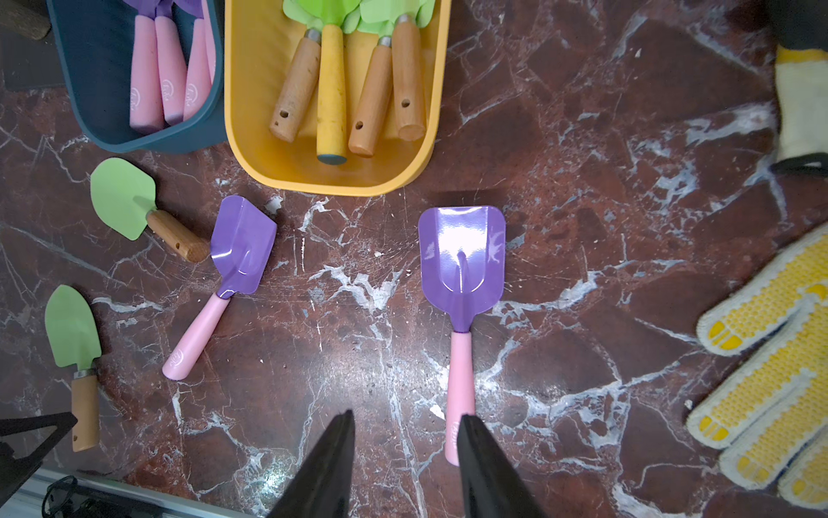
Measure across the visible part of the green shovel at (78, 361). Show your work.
Real span ≈ 19.3 cm
Edges: (61, 285), (97, 444)
Apparent span = √((97 − 61)² + (444 − 285)²) = 163 px
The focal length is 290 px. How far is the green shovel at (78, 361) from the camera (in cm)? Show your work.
Depth = focal length × real span / apparent span = 290 × 19.3 / 163 = 34.3 cm
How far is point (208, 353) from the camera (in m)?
0.33
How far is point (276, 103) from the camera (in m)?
0.24
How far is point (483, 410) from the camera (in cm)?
26.7
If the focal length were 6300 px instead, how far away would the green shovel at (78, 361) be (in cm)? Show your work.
Depth = focal length × real span / apparent span = 6300 × 19.3 / 163 = 746.0 cm
